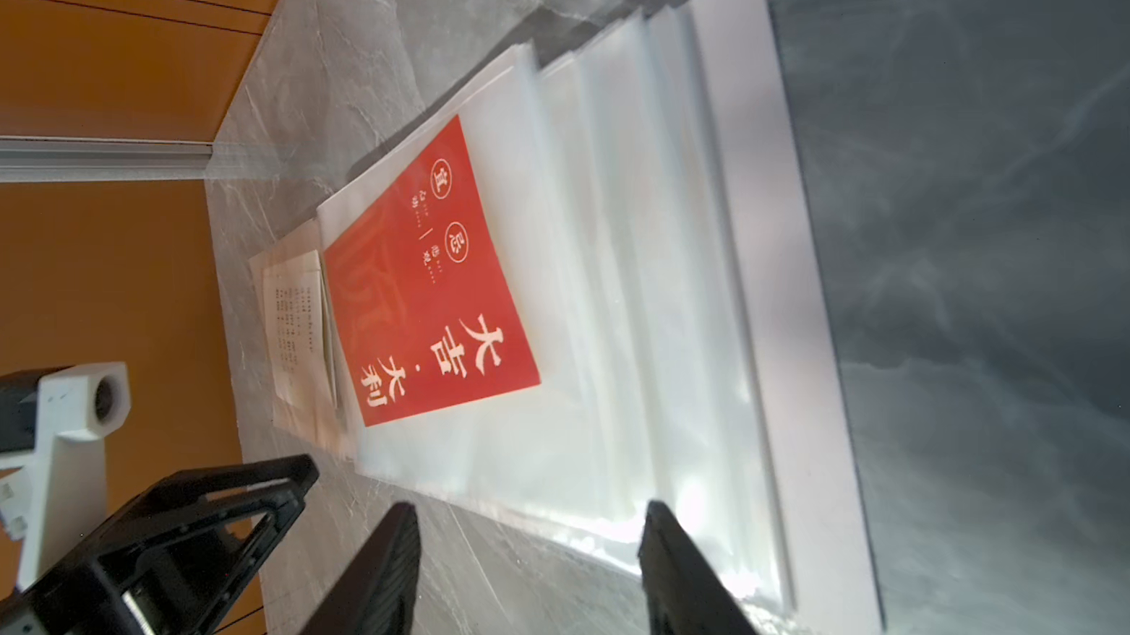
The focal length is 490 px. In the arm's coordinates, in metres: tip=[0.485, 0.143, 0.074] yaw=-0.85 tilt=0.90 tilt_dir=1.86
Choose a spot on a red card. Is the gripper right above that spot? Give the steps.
Red card: pixel (434, 342)
Going straight down, the gripper lands at: (683, 437)
Offset right in the picture ≈ -0.111 m
Offset up in the picture ≈ 0.001 m
Picture right, in the arm's axes = (cos(yaw), sin(yaw)) = (cos(-0.85), sin(-0.85)) = (0.660, -0.751)
Picture up, in the arm's axes = (-sin(yaw), cos(yaw)) = (0.751, 0.660)
Move = offset right × picture right + offset up × picture up = -0.111 × (0.660, -0.751) + 0.001 × (0.751, 0.660) = (-0.073, 0.084) m
Goal = tip + move = (0.485, 0.143) + (-0.073, 0.084) = (0.412, 0.227) m
Distance to move = √((-0.073)² + 0.084²) = 0.111 m
Lined up (within 0.02 m)? 0.111 ≥ 0.02, so no
